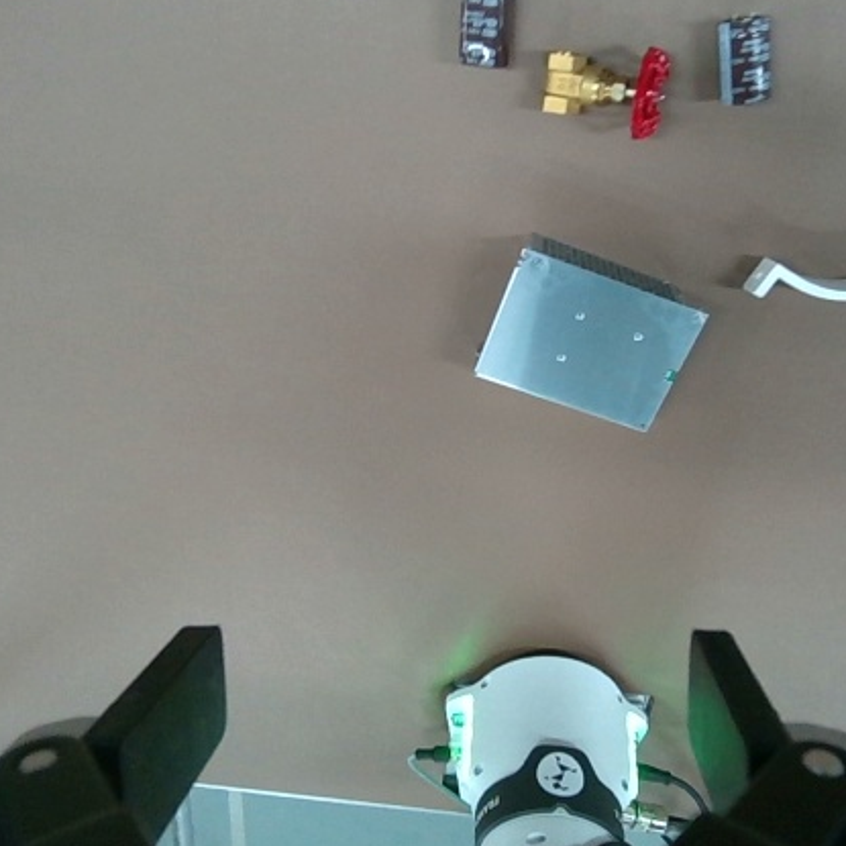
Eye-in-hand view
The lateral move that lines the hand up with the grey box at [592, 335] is 6.7 centimeters to the right.
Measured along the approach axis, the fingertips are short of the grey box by 37.1 centimeters.
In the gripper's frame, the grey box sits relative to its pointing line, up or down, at 5.6 centimeters up.
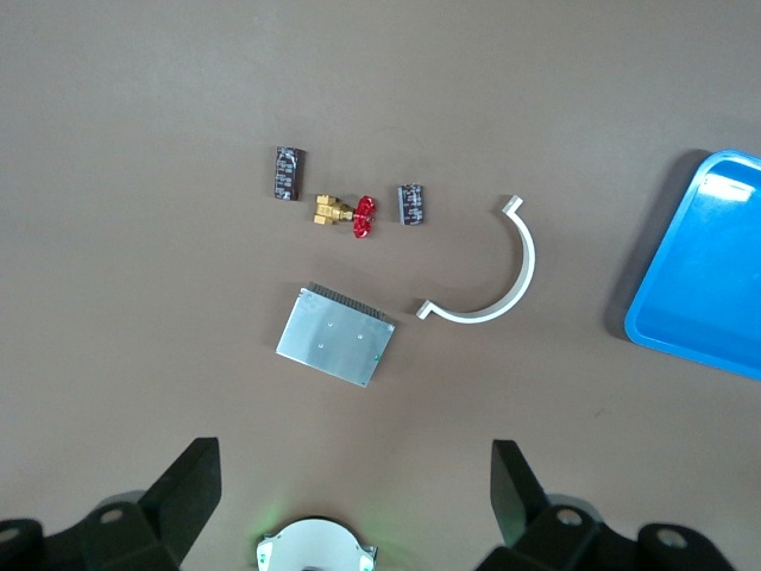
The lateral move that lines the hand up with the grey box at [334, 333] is 5.5 centimeters to the left.
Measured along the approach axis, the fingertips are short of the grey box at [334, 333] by 43.6 centimeters.
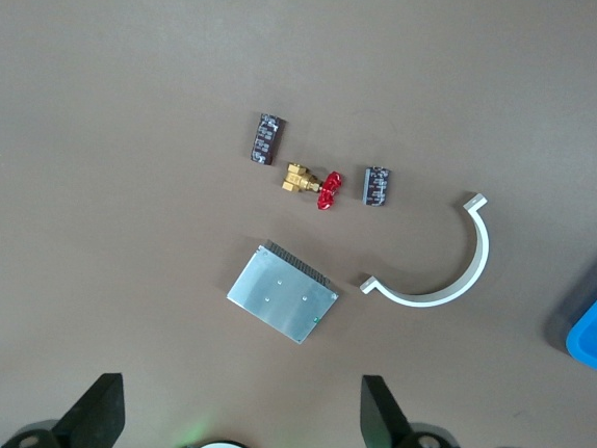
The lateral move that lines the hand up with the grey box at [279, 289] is 2.6 centimeters to the right.
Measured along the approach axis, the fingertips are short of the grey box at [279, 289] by 40.6 centimeters.
